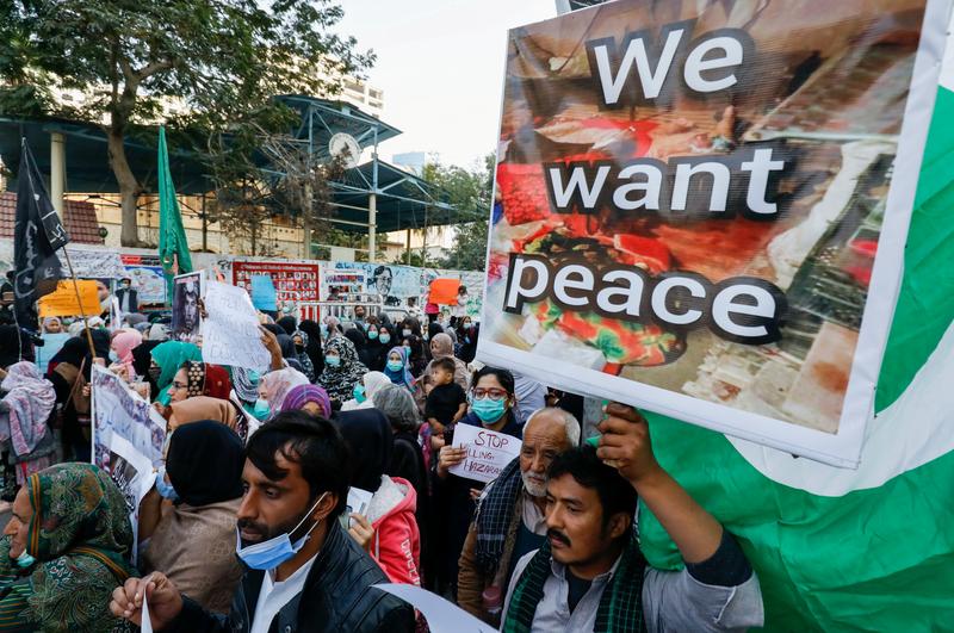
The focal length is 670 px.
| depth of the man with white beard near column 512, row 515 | 1.86 m |
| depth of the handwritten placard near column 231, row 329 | 3.08 m |
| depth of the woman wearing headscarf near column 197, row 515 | 1.81 m |
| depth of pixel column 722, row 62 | 1.10 m |
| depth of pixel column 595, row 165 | 1.22 m |
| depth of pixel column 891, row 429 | 1.12 m |
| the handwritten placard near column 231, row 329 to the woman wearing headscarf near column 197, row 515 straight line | 1.41 m |
